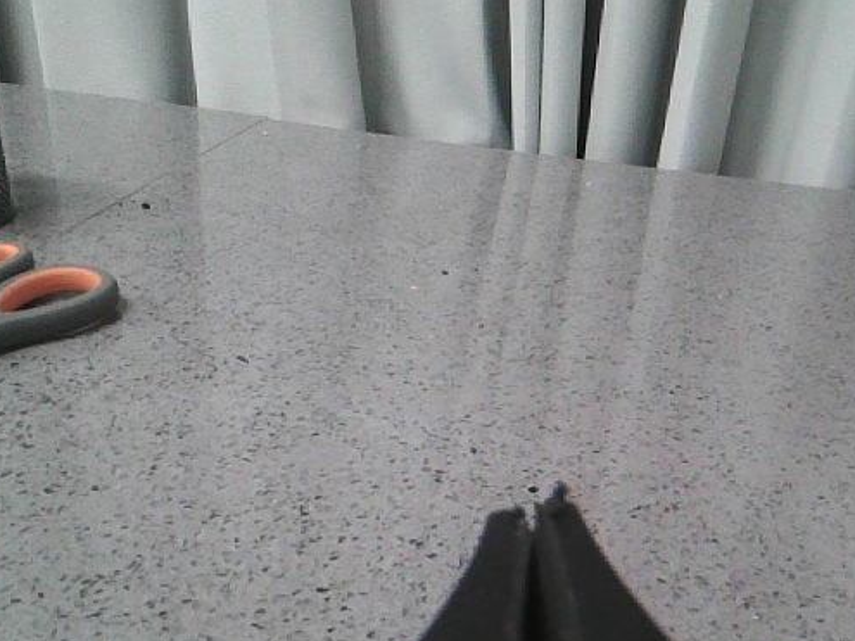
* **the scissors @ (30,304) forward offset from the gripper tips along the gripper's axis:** 9 inches
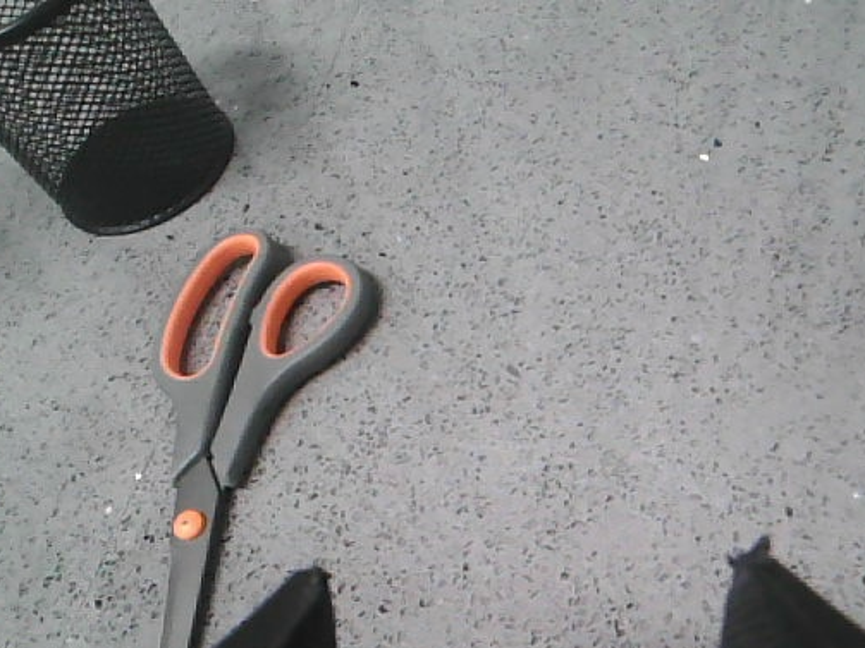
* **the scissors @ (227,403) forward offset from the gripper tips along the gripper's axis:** 7 inches
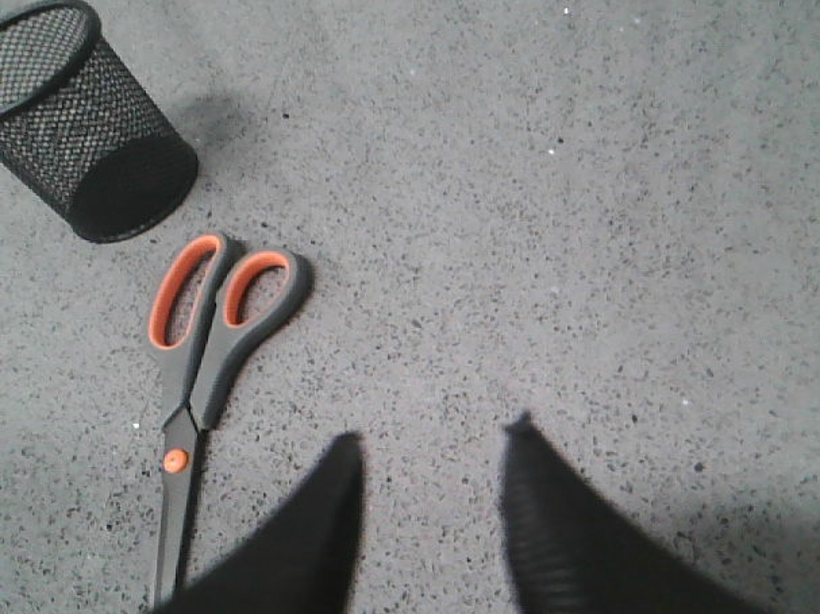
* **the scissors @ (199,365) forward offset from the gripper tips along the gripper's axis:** 7 inches
